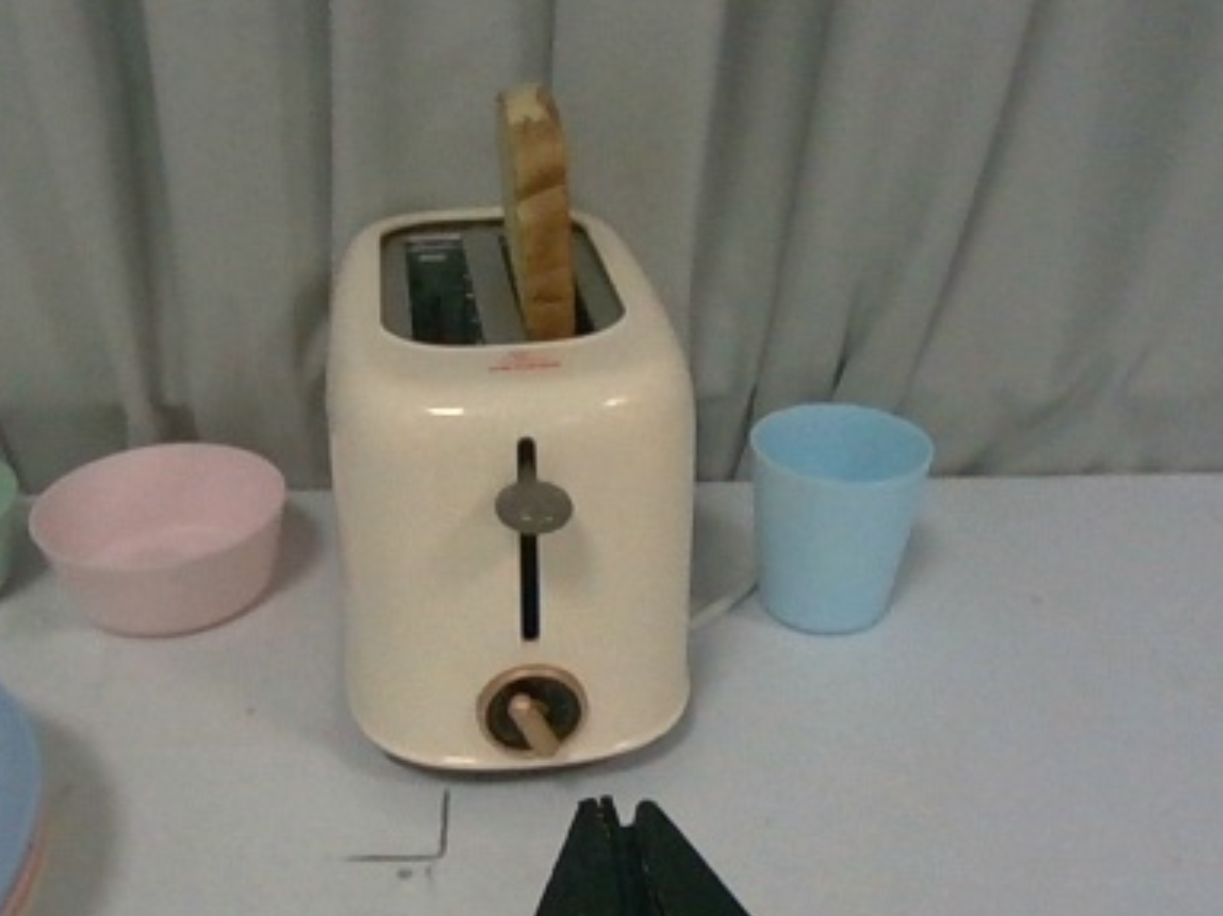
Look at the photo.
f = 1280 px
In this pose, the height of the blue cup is 8 cm.
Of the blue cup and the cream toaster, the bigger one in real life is the cream toaster.
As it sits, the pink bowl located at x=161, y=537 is 4 cm tall.
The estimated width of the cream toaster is 12 cm.
